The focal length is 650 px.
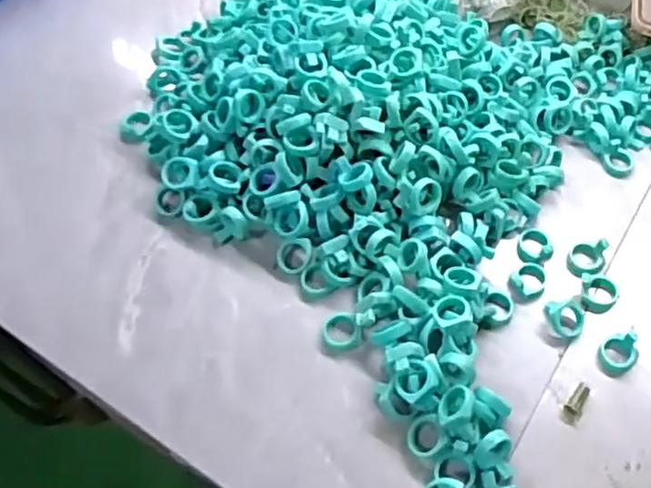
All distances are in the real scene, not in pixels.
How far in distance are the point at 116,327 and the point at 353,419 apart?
0.183 m

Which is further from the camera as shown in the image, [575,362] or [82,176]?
[82,176]

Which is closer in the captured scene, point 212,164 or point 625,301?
point 625,301

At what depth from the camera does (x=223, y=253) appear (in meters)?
0.526

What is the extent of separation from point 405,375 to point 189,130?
10.74 inches

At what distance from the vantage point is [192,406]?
46.4cm

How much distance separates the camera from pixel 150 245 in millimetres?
535

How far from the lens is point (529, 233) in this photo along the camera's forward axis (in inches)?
20.15

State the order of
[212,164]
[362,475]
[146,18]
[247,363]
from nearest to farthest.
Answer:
1. [362,475]
2. [247,363]
3. [212,164]
4. [146,18]

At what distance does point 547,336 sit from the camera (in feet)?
1.538

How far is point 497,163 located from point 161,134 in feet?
0.910

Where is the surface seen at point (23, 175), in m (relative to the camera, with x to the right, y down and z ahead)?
(-0.244, -0.058, 0.584)

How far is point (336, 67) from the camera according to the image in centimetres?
53.5

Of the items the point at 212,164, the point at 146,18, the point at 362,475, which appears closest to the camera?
the point at 362,475

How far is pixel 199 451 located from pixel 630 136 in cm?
42.9

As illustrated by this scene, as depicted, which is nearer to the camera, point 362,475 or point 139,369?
point 362,475

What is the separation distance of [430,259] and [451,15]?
0.260 meters

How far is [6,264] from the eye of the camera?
1.758 feet

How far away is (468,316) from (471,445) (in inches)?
3.27

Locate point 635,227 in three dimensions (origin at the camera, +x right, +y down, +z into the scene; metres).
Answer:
(0.256, -0.013, 0.510)

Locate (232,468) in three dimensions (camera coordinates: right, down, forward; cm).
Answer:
(-5.5, 14.1, 43.6)

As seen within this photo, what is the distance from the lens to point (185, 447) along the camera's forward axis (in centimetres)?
44.8

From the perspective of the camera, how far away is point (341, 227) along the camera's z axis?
1.710 ft
